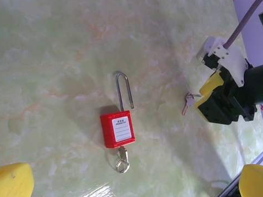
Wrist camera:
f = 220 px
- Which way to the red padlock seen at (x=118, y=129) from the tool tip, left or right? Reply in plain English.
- The answer is left.
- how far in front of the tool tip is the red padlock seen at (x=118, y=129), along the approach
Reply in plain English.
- Estimated 0.159 meters.
